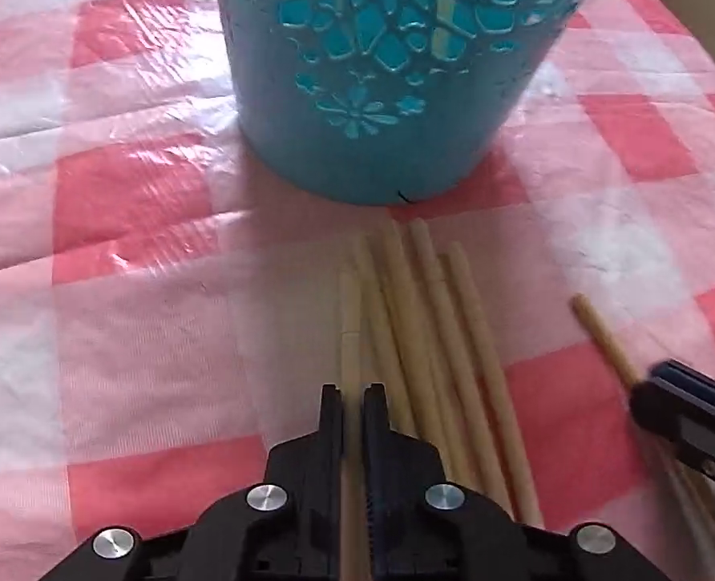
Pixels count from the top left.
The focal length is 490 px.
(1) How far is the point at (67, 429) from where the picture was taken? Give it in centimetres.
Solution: 11.8 centimetres
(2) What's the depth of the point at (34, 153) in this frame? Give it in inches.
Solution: 6.1 inches
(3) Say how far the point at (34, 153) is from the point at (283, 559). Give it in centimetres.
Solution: 16.8 centimetres
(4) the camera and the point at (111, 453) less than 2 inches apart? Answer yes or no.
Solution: no
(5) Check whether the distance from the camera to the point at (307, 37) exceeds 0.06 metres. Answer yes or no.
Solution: yes
